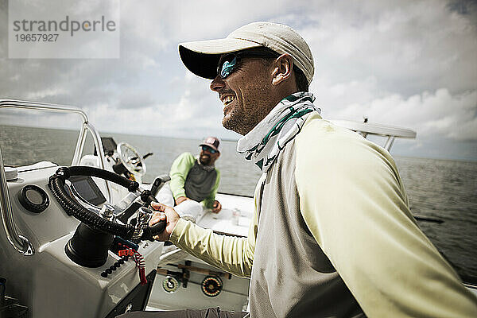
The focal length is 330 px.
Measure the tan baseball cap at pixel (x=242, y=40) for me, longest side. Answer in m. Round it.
0.26 m, roughly.

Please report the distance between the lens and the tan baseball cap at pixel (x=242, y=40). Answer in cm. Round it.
Maybe 66 cm.

